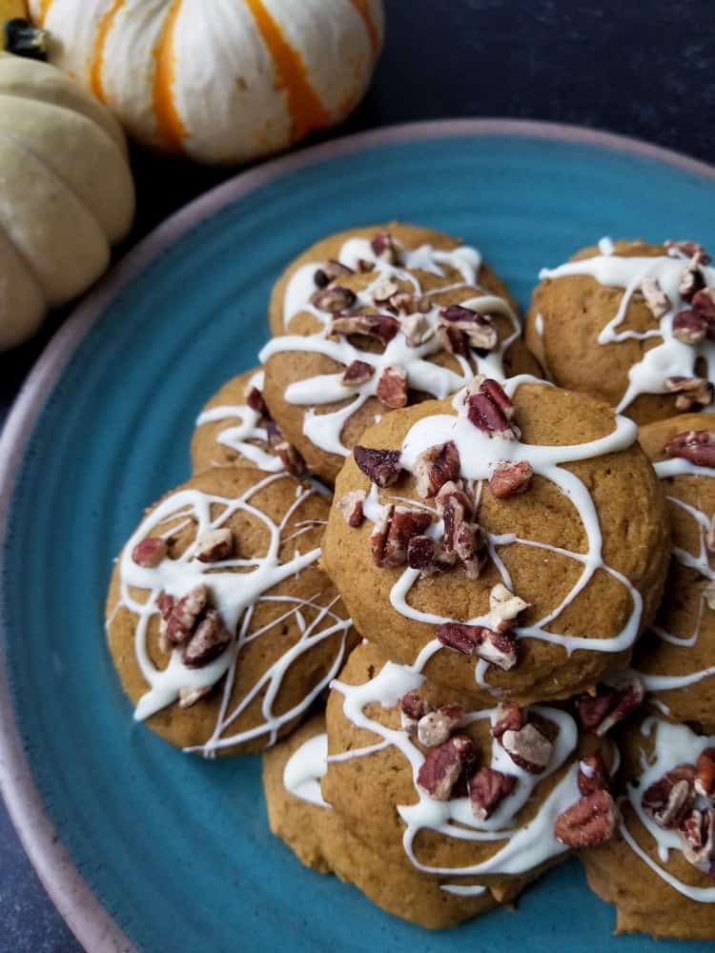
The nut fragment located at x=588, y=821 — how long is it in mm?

14

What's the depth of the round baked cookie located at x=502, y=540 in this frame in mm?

258

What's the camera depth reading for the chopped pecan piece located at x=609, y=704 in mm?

272

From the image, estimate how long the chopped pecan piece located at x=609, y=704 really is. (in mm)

15

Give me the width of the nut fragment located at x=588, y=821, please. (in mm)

10

